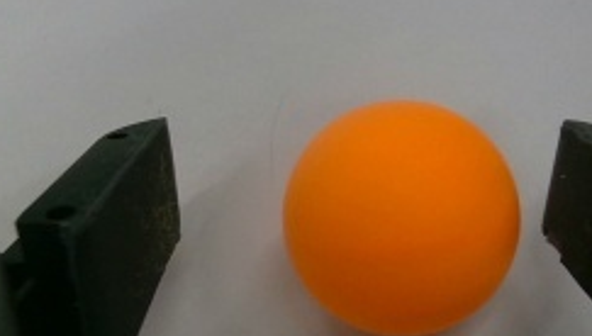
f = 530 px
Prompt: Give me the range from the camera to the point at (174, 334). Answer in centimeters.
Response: 9.9 centimeters

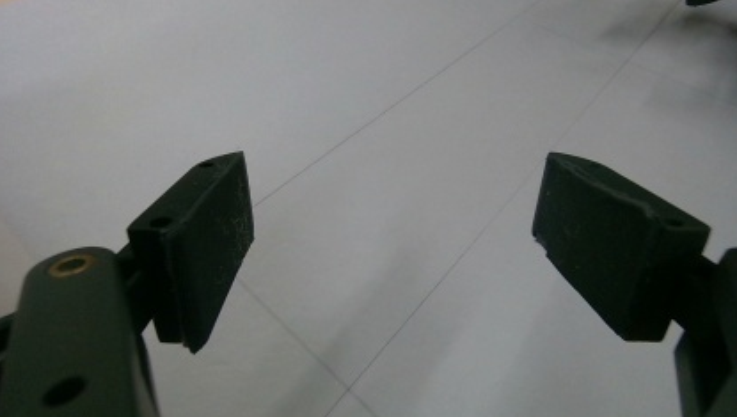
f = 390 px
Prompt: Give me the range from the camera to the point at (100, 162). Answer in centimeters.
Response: 20.1 centimeters

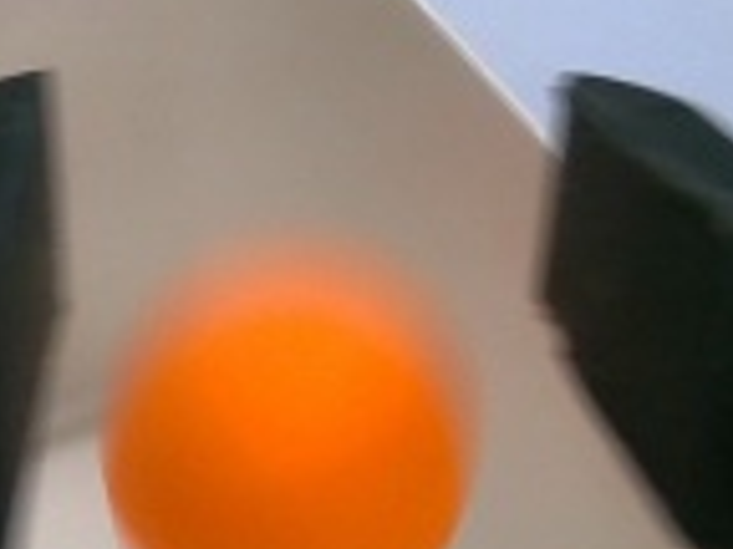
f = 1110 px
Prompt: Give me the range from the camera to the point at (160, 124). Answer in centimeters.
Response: 20.4 centimeters

